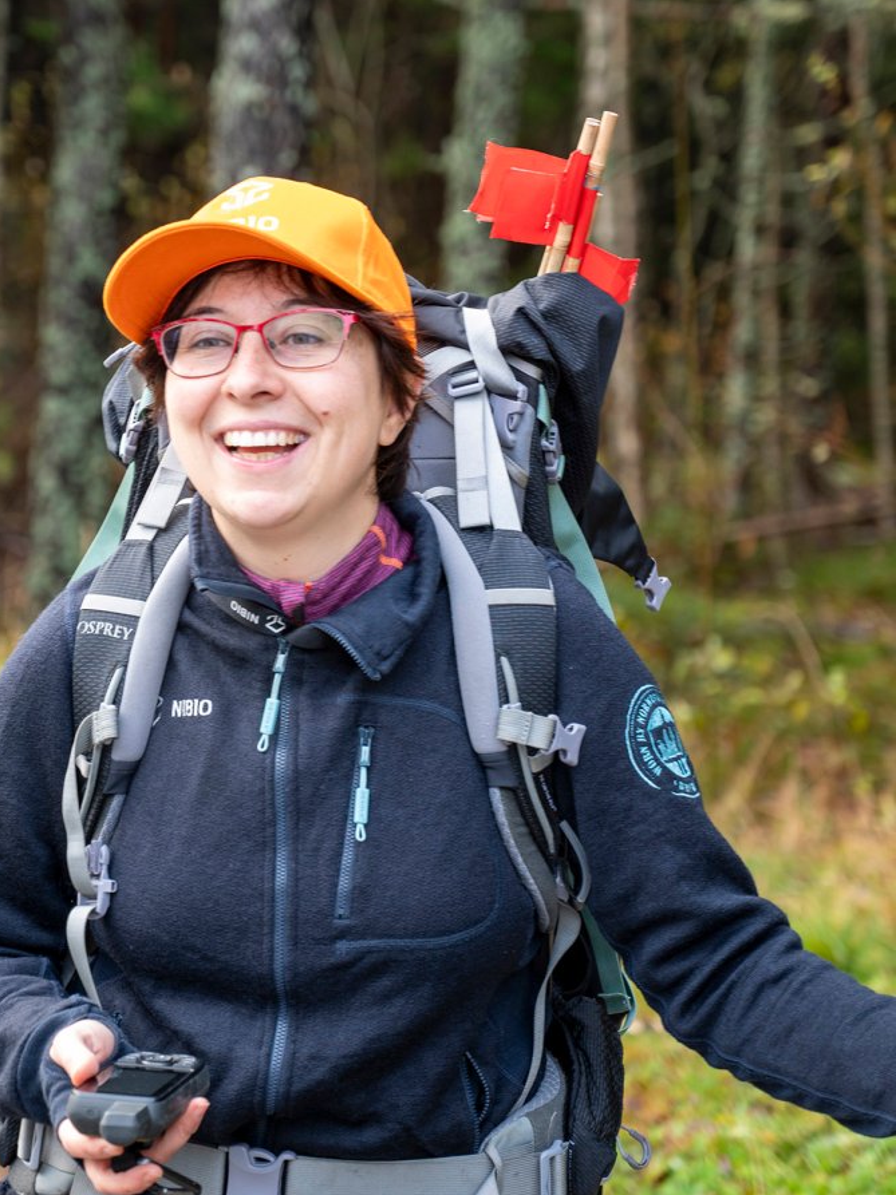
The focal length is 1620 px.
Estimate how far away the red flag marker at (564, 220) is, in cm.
267.8
